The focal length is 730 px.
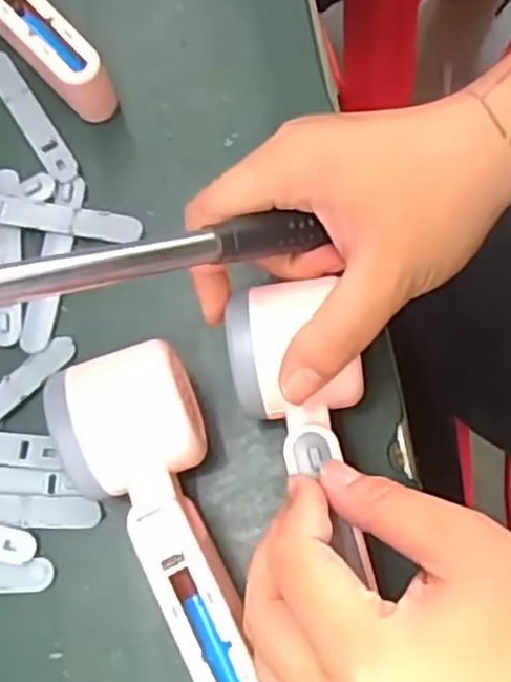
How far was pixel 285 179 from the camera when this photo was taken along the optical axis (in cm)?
28.0

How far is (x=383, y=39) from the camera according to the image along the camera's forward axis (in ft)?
2.890

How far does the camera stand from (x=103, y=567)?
0.341 m

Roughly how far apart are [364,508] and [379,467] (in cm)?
6.9

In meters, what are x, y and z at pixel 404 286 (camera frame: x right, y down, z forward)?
(0.059, -0.021, 0.282)

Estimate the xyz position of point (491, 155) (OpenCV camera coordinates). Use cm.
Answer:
(9.3, -7.2, 27.8)

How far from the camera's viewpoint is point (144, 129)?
0.394 meters

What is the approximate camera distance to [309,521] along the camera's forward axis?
0.257 metres

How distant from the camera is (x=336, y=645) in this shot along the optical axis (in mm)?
223

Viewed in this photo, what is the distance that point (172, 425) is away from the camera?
314mm

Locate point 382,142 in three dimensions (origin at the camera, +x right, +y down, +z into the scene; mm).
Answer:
(50, -76, 279)

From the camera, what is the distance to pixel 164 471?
31.0cm

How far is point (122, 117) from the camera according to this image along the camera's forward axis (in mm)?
401
